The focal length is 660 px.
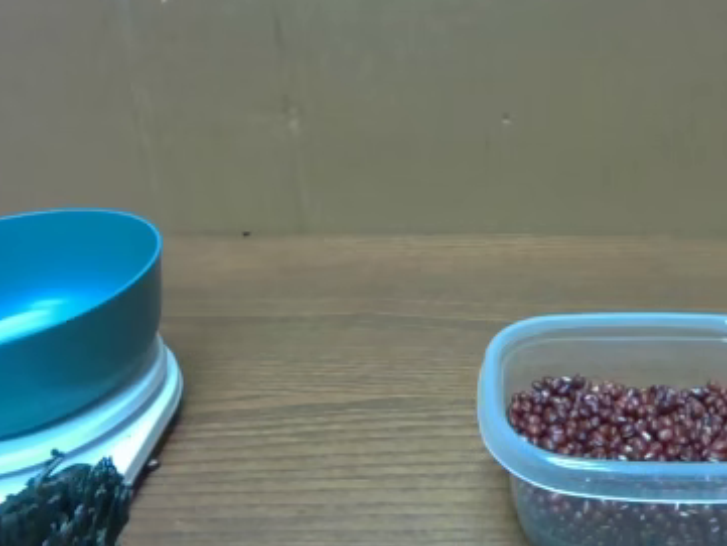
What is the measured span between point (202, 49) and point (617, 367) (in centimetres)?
45.0

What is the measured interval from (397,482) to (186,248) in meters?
0.375

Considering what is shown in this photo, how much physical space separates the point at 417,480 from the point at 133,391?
162 millimetres

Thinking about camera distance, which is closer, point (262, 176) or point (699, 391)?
point (699, 391)

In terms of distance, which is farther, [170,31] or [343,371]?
[170,31]

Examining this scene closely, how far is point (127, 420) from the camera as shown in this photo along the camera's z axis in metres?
0.373

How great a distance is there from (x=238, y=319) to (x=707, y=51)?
440 mm

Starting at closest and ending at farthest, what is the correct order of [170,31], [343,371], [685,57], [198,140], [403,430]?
[403,430]
[343,371]
[685,57]
[170,31]
[198,140]

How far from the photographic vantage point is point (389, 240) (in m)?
0.628

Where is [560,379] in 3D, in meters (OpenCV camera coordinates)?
(0.105, 0.057, 0.339)

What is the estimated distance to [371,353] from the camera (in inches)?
18.09

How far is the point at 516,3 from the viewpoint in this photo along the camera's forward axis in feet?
1.715

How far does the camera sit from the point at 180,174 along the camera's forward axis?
653 mm

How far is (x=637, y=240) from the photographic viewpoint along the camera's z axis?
58.3cm

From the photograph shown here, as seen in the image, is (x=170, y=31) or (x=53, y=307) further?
(x=170, y=31)

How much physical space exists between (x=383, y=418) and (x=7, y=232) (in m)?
0.263

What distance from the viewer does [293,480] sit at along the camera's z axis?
1.175 feet

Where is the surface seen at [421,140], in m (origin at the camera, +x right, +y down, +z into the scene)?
(0.054, -0.121, 0.592)

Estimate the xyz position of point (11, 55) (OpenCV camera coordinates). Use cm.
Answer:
(-31.5, -19.7, 62.8)

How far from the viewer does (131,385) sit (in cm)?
37.9

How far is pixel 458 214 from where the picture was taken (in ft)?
2.033

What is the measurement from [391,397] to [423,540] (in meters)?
0.113

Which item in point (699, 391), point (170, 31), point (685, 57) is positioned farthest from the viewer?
point (170, 31)
